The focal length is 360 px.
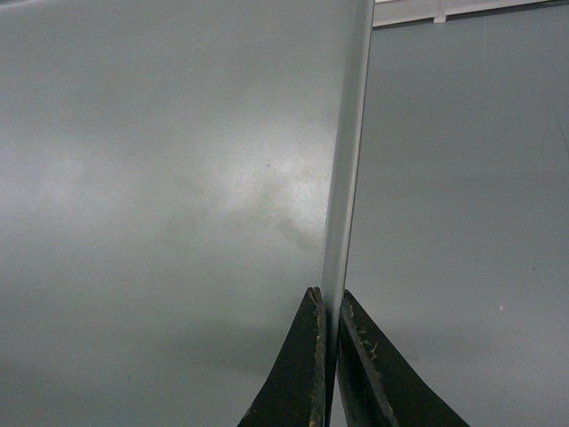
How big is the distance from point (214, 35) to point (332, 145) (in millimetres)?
73

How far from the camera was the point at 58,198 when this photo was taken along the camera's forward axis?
0.146 m

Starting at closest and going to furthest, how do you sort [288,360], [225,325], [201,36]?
[288,360] → [225,325] → [201,36]

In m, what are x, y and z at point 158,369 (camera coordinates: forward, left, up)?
(0.116, 0.044, -0.049)

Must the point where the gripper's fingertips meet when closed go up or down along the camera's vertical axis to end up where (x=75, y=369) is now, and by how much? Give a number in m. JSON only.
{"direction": "down", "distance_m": 0.030}

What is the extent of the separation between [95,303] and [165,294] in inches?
1.15

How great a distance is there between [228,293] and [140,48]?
0.115 metres

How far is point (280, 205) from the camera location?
11.7 centimetres

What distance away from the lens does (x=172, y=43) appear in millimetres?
149

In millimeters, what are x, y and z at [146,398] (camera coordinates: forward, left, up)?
(115, 47, -58)

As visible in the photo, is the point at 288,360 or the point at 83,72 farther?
the point at 83,72

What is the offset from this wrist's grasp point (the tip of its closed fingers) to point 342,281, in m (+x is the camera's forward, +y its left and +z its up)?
(-0.007, -0.004, 0.007)

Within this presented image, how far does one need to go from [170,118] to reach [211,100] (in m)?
0.018

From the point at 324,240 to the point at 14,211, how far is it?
0.449 ft

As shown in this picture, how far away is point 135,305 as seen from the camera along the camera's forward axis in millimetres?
124

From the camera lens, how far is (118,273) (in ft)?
0.421

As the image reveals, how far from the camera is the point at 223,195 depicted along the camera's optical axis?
0.124 metres

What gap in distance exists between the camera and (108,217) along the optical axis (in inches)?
5.35

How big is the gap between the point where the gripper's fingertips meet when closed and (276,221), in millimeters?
30

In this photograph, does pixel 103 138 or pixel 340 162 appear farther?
pixel 103 138

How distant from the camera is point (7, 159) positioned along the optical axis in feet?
0.529

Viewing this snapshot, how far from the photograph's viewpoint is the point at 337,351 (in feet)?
0.286

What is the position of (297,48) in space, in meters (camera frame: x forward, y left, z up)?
(0.131, -0.002, 0.064)

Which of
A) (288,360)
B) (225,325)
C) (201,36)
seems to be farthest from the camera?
(201,36)

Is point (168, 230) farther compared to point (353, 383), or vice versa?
point (168, 230)

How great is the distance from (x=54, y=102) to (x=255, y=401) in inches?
6.57

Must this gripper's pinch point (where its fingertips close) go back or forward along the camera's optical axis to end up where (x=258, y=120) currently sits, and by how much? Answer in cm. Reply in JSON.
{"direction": "forward", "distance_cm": 2.7}
